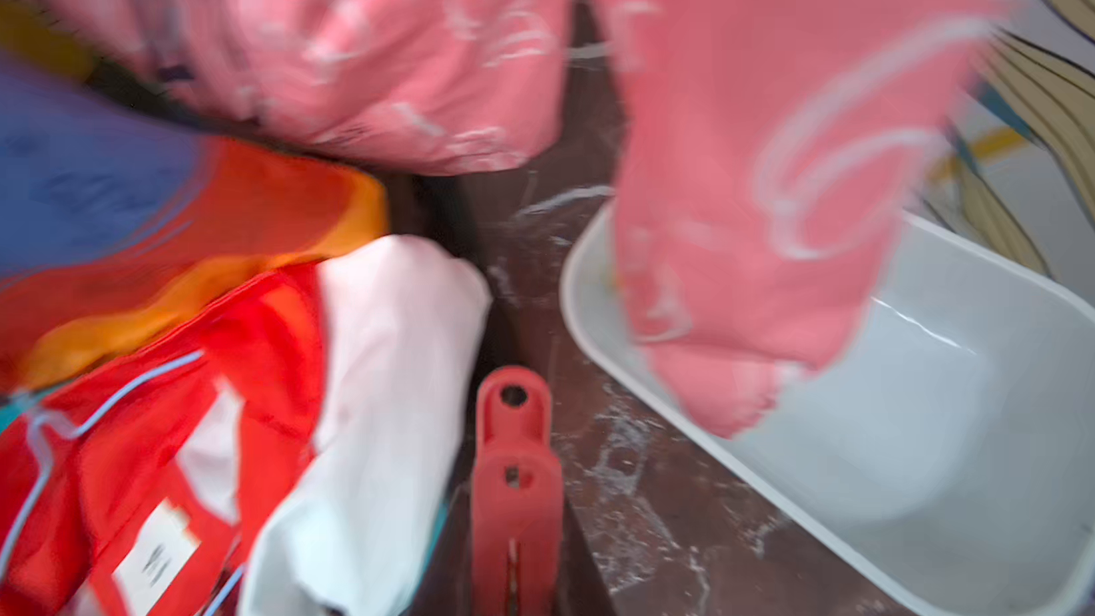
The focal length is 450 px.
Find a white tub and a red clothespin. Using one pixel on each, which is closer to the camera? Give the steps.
White tub: pixel (987, 481), depth ~ 23.1 cm
Red clothespin: pixel (515, 481), depth ~ 6.5 cm
Compare the depths: 6.5 < 23.1
Closer: red clothespin
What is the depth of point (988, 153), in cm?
31.2
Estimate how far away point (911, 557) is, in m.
0.231
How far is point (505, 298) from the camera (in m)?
0.347
